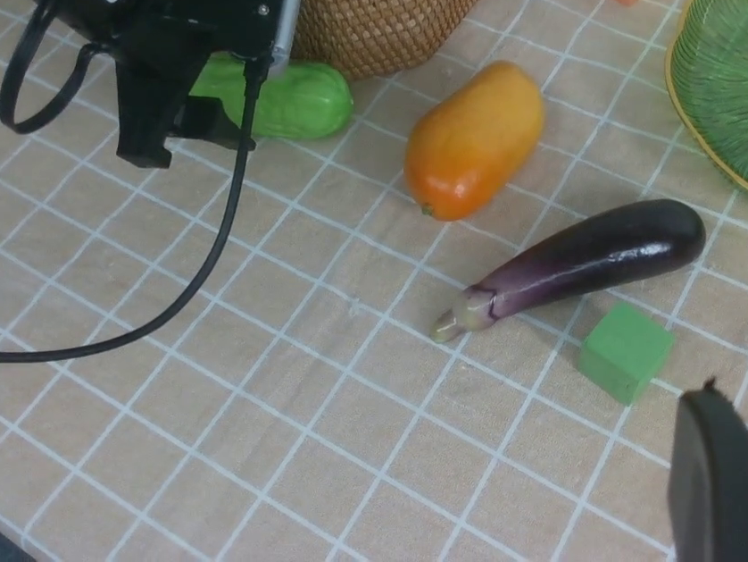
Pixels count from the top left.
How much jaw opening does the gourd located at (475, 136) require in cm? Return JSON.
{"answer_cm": 6.4}
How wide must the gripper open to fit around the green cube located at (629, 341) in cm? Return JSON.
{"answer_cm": 3.8}
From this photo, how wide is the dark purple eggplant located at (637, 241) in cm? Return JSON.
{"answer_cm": 3.6}
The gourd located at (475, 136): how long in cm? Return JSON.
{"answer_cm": 11.0}
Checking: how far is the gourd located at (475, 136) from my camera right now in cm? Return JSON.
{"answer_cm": 47.9}
